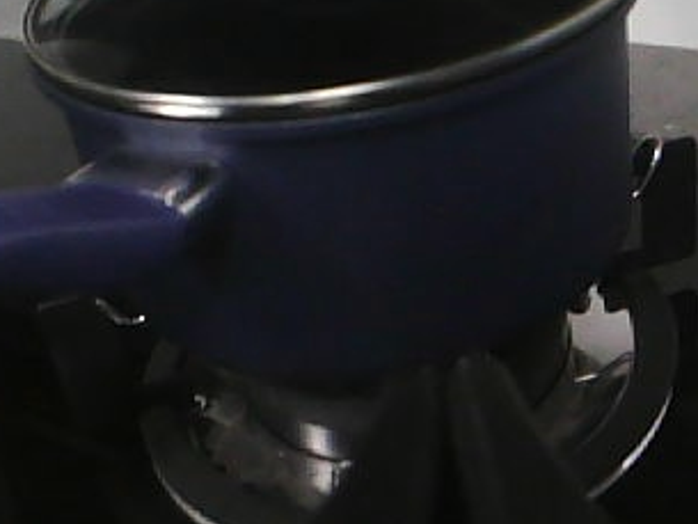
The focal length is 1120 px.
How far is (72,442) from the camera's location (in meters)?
0.394

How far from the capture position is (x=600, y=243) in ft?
0.989

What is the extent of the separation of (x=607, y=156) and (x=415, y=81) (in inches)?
2.96

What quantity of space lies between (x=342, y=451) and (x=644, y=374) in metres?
0.099

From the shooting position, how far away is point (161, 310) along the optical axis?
302mm

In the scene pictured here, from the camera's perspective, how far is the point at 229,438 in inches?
14.30

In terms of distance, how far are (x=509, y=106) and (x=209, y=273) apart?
0.084 metres

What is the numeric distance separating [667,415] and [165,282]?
0.162 m

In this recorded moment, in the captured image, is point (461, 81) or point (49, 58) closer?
point (461, 81)

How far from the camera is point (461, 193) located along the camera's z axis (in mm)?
262

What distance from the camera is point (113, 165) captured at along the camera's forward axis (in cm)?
26.2

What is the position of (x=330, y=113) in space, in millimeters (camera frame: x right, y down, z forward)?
(-4, -32, 242)

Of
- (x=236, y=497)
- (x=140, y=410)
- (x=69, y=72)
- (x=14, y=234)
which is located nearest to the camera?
(x=14, y=234)

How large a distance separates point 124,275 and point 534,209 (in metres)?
0.099

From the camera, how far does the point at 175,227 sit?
0.247 metres

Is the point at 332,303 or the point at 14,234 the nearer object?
the point at 14,234

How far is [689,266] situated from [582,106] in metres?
0.160

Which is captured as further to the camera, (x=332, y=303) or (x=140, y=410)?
(x=140, y=410)

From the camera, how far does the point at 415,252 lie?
0.878 feet

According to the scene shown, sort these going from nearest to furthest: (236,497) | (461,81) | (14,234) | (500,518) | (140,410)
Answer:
(500,518), (14,234), (461,81), (236,497), (140,410)

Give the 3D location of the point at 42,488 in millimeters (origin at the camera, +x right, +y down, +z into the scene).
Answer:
(-96, 71, 379)

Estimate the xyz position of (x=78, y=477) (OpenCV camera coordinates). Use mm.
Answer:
(-85, 68, 380)

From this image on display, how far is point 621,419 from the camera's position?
0.342 meters
